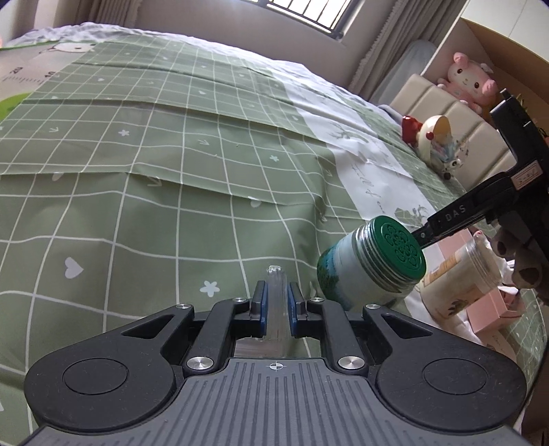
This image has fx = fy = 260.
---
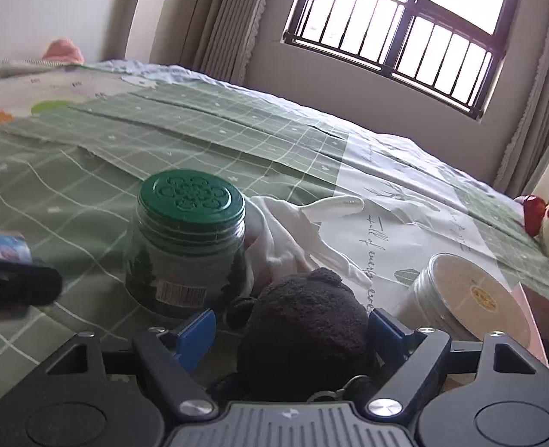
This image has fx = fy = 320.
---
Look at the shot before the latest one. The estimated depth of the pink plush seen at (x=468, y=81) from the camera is 996mm.
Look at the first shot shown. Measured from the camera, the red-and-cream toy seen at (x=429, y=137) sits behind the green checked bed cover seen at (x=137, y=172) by 560mm.
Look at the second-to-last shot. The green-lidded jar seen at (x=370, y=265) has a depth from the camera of 182mm.
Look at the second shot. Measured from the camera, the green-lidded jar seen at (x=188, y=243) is 170mm away.
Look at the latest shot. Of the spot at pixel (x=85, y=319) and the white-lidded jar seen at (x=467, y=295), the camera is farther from the spot at pixel (x=85, y=319).
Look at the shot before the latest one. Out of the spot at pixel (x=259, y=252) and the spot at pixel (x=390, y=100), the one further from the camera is the spot at pixel (x=390, y=100).
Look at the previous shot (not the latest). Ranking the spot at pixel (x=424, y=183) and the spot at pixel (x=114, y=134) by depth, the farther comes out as the spot at pixel (x=424, y=183).
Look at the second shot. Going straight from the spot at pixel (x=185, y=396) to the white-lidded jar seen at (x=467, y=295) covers 137mm.
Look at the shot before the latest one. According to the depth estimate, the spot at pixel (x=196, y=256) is 189mm from the camera.
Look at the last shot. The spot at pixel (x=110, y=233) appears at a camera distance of 234mm.
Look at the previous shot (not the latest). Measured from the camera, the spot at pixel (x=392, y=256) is 178mm away.
